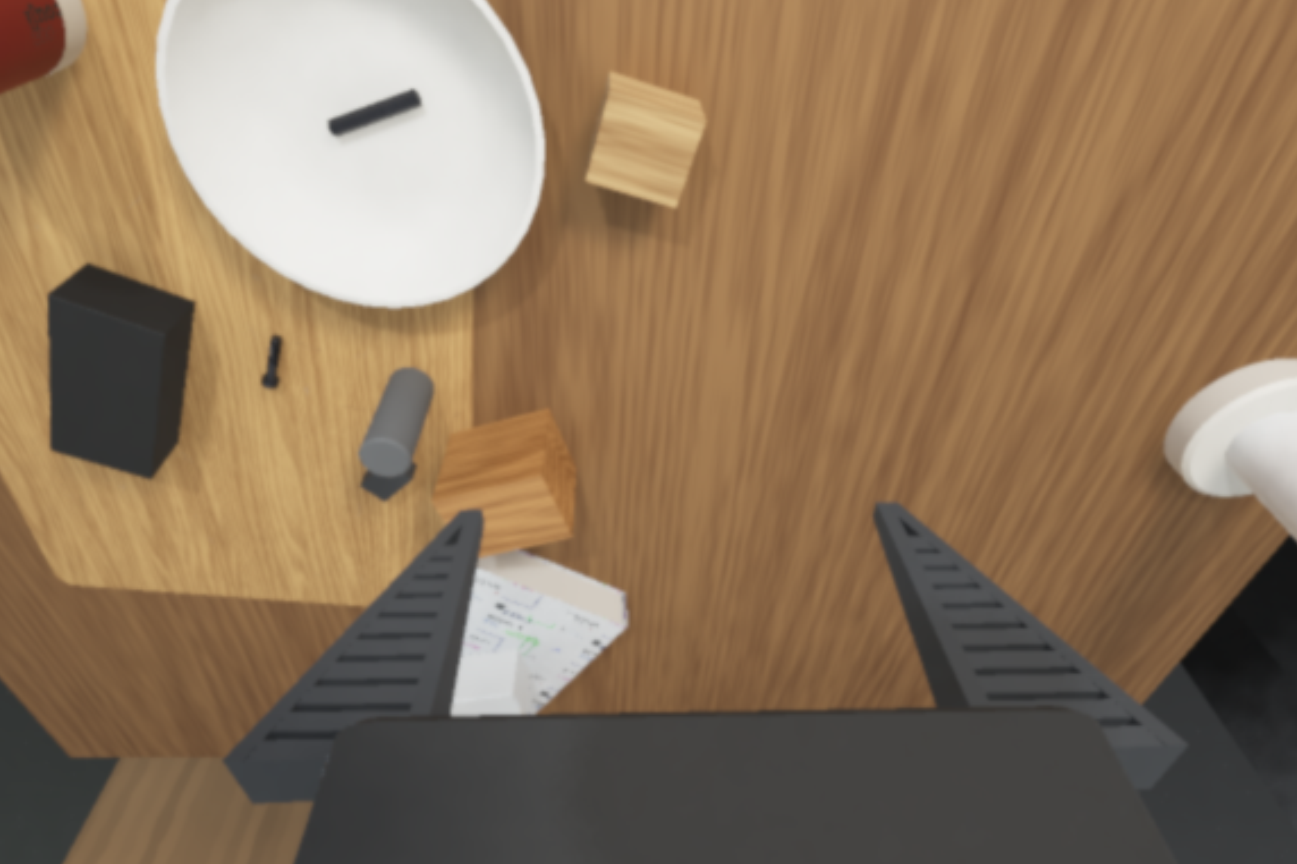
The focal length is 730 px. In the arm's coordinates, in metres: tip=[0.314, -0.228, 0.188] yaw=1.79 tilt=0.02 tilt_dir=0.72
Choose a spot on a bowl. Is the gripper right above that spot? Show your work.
Bowl: at (332, 51)
Where the gripper would land: (646, 186)
Error right in the picture ≈ -0.130 m
Error up in the picture ≈ 0.051 m
Picture right, in the arm's axes = (cos(yaw), sin(yaw)) = (cos(1.79), sin(1.79)) = (-0.217, 0.976)
Picture up, in the arm's axes = (-sin(yaw), cos(yaw)) = (-0.976, -0.217)
Move = error right × picture right + error up × picture up = -0.130 × (-0.217, 0.976) + 0.051 × (-0.976, -0.217) = (-0.022, -0.138) m
Target = tip + move = (0.314, -0.228) + (-0.022, -0.138) = (0.292, -0.366) m
Distance to move = √((-0.022)² + (-0.138)²) = 0.140 m
Lined up (within 0.02 m)? 0.140 ≥ 0.02, so no
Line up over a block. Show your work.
Block: at (645, 139)
Where the gripper would land: (646, 186)
Error right in the picture ≈ -0.001 m
Error up in the picture ≈ 0.020 m
Picture right, in the arm's axes = (cos(yaw), sin(yaw)) = (cos(1.79), sin(1.79)) = (-0.217, 0.976)
Picture up, in the arm's axes = (-sin(yaw), cos(yaw)) = (-0.976, -0.217)
Move = error right × picture right + error up × picture up = -0.001 × (-0.217, 0.976) + 0.020 × (-0.976, -0.217) = (-0.019, -0.005) m
Target = tip + move = (0.314, -0.228) + (-0.019, -0.005) = (0.295, -0.233) m
Distance to move = √((-0.019)² + (-0.005)²) = 0.01965 m
Already lined up (within 0.02 m)? 0.01965 < 0.02, so yes
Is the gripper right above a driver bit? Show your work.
Driver bit: at (375, 112)
Where the gripper would land: (646, 186)
Error right in the picture ≈ -0.116 m
Error up in the picture ≈ 0.028 m
Picture right, in the arm's axes = (cos(yaw), sin(yaw)) = (cos(1.79), sin(1.79)) = (-0.217, 0.976)
Picture up, in the arm's axes = (-sin(yaw), cos(yaw)) = (-0.976, -0.217)
Move = error right × picture right + error up × picture up = -0.116 × (-0.217, 0.976) + 0.028 × (-0.976, -0.217) = (-0.002, -0.119) m
Target = tip + move = (0.314, -0.228) + (-0.002, -0.119) = (0.312, -0.347) m
Distance to move = √((-0.002)² + (-0.119)²) = 0.119 m
Lined up (within 0.02 m)? 0.119 ≥ 0.02, so no
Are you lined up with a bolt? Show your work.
Bolt: at (273, 363)
Where the gripper would land: (646, 186)
Error right in the picture ≈ -0.202 m
Error up in the picture ≈ -0.099 m
Picture right, in the arm's axes = (cos(yaw), sin(yaw)) = (cos(1.79), sin(1.79)) = (-0.217, 0.976)
Picture up, in the arm's axes = (-sin(yaw), cos(yaw)) = (-0.976, -0.217)
Move = error right × picture right + error up × picture up = -0.202 × (-0.217, 0.976) + (-0.099) × (-0.976, -0.217) = (0.140, -0.176) m
Target = tip + move = (0.314, -0.228) + (0.140, -0.176) = (0.454, -0.404) m
Distance to move = √(0.140² + (-0.176)²) = 0.225 m
Lined up (within 0.02 m)? 0.225 ≥ 0.02, so no
